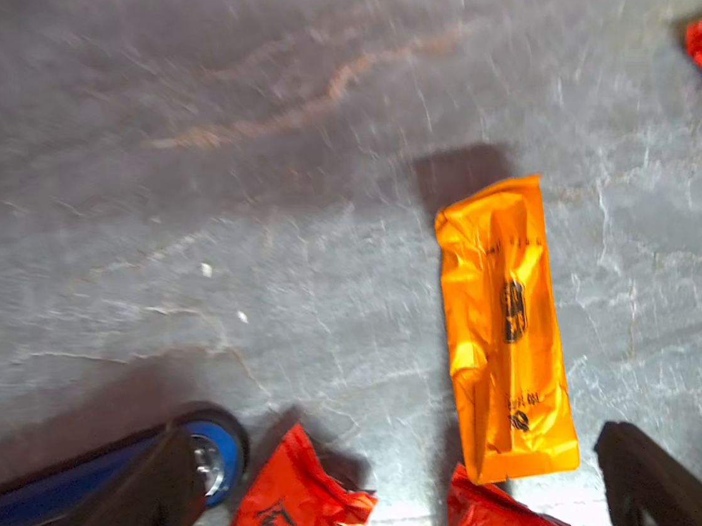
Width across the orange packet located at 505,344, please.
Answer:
About 5.3 cm.
